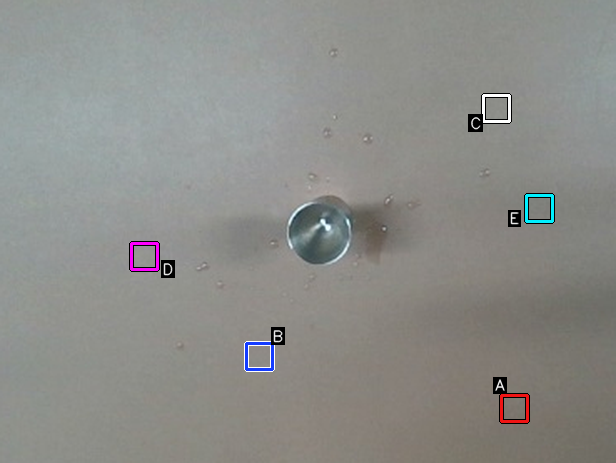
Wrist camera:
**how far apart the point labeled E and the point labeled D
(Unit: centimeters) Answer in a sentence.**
The 3D distance between the point labeled E and the point labeled D comes to 37.3 centimetres.

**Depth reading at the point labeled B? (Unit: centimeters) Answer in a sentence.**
Measured from the camera, the point labeled B is 62.8 centimetres away.

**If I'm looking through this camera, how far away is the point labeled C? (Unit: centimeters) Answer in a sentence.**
Looking through the camera, the point labeled C is about 58.1 centimetres away.

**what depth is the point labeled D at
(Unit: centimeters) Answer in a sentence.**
Looking through the camera, the point labeled D is about 62.5 centimetres away.

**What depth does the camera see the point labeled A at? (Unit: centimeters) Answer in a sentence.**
The point labeled A lies at roughly 61.4 centimetres from the camera.

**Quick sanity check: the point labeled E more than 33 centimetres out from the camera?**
yes

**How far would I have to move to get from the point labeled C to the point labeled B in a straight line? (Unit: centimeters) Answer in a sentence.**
The straight-line distance between the point labeled C and the point labeled B is 32.1 centimetres.

